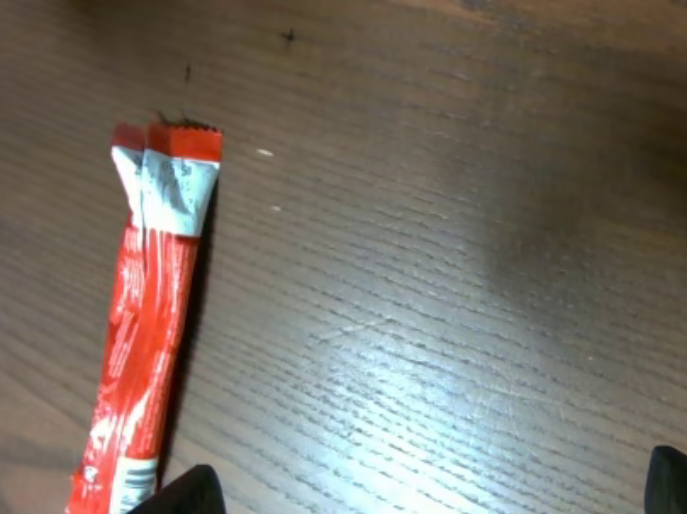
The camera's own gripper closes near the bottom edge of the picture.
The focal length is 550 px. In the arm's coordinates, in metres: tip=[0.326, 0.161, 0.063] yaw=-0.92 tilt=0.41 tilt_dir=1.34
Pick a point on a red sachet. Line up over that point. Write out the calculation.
Red sachet: pixel (139, 374)
Spot straight below the gripper: (488, 392)
Offset right in the picture ≈ -0.121 m
Offset up in the picture ≈ -0.002 m
Picture right, in the arm's axes = (cos(yaw), sin(yaw)) = (cos(-0.92), sin(-0.92)) = (0.606, -0.796)
Picture up, in the arm's axes = (-sin(yaw), cos(yaw)) = (0.796, 0.606)
Move = offset right × picture right + offset up × picture up = -0.121 × (0.606, -0.796) + (-0.002) × (0.796, 0.606) = (-0.075, 0.095) m
Goal = tip + move = (0.326, 0.161) + (-0.075, 0.095) = (0.251, 0.256) m
Distance to move = √((-0.075)² + 0.095²) = 0.121 m
Lined up before the move (within 0.02 m)? 0.121 ≥ 0.02, so no
